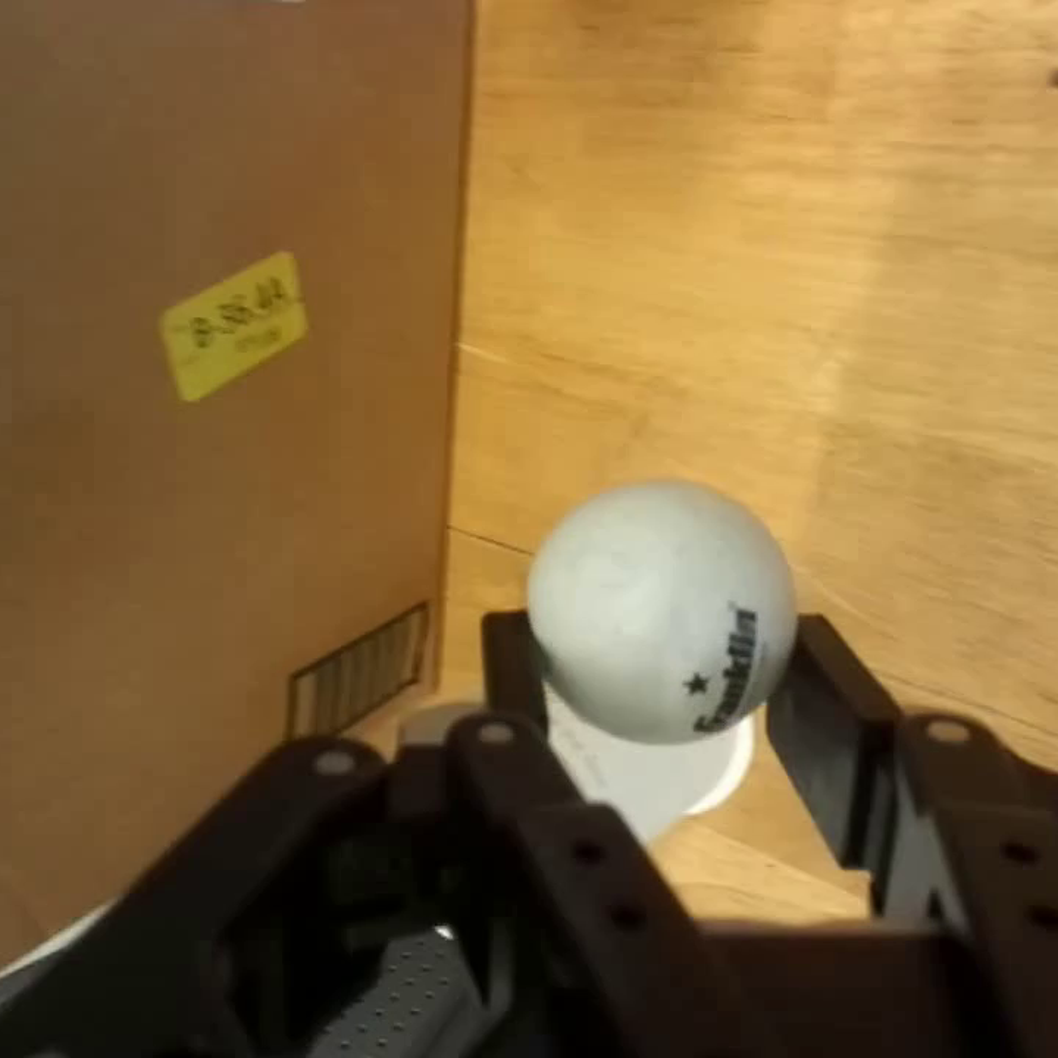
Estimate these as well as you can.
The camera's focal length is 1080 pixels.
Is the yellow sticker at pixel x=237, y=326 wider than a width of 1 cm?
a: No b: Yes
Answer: b: Yes
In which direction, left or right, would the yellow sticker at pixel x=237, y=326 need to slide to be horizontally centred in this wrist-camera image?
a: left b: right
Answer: b: right
